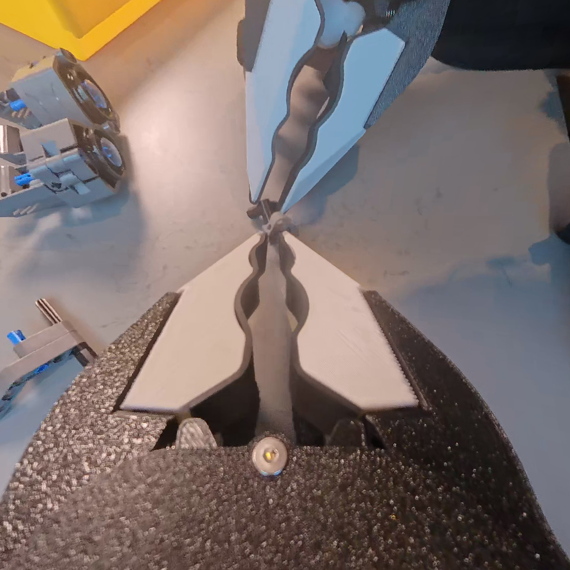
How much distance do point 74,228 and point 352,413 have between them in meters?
0.185

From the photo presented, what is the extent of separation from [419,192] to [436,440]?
182 mm

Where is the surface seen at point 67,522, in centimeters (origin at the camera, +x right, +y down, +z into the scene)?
(-3.2, 3.5, 4.6)

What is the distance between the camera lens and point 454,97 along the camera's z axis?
237 millimetres

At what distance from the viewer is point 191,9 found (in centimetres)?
24.3

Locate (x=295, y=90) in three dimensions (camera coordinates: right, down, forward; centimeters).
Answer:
(0.8, -15.4, 22.3)

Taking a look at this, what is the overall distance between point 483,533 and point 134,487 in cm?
5.3

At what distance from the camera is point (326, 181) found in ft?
0.655

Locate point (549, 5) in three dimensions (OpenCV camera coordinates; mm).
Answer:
(199, -212, 215)

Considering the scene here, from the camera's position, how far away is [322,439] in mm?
149

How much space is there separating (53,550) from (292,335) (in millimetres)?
126

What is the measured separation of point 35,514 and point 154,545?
2.2cm

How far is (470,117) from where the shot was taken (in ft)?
0.759

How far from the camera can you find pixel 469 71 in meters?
0.249

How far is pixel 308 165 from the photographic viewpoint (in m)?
0.157

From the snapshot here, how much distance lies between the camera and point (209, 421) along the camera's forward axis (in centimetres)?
6.9

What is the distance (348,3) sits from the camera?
0.458 feet
